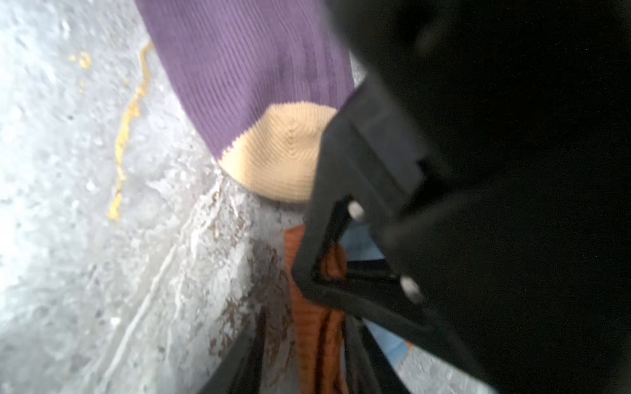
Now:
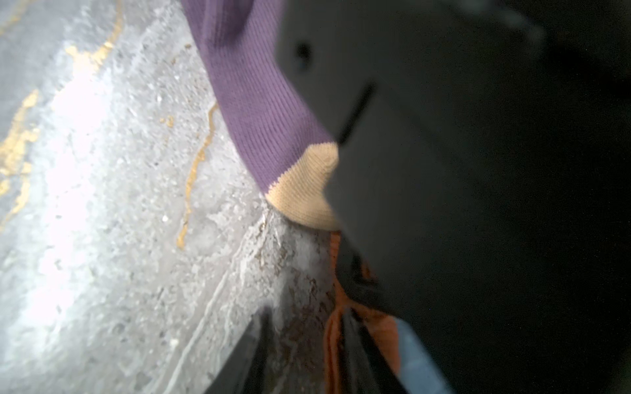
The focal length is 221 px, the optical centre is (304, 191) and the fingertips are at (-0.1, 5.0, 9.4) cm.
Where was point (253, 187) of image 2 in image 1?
[204, 151]
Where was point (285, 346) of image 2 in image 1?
[242, 314]
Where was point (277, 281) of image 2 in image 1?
[234, 252]
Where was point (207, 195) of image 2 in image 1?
[145, 159]
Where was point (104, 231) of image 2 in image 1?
[3, 202]
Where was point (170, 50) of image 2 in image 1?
out of view
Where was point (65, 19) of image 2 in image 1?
out of view
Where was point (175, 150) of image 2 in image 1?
[96, 100]
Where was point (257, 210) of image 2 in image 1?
[209, 178]
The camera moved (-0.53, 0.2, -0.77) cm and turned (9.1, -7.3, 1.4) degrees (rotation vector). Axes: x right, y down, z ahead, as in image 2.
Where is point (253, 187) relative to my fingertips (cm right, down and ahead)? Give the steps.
Match in image 1: (204, 151)
Lens distortion: small
Corrected for the turn = (204, 151) rotated by (-9.1, 7.3, -1.4) degrees = (237, 190)
Disparity in x = 237 - 253 = -16 px
Pixels from centre = 237 - 304 = -67 px
Depth = (focal length · move right - pixels from centre · move ahead) / disparity = (221 · (-0.53) - (-67) · (-0.77)) / (-16) = (-117.13 - 51.59) / (-16) = -168.72 / (-16) = 10.5 cm
Right of the camera = (x - centre x) · depth / focal length = (253 - 304) · 10.5 / 221 = -2.4 cm
Down from the camera = (y - centre y) · depth / focal length = (187 - 191) · 10.5 / 221 = -0.2 cm
Offset = (right, down, depth) - fingertips = (-2.4, -0.2, 10.5) - (-0.1, 5.0, 9.4) = (-2.3, -5.2, 1.1) cm
Between the fingers? no
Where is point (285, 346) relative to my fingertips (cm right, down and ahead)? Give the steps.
Match in image 1: (242, 314)
Lens distortion: small, but non-square pixels can throw off triangulation
Depth by eye ≈ 10.1 cm
Right of the camera ≈ -0.9 cm
Down from the camera ≈ 6.6 cm
Offset = (right, down, depth) - fingertips = (-0.9, 6.6, 10.1) - (-0.1, 5.0, 9.4) = (-0.8, 1.6, 0.7) cm
Between the fingers? maybe
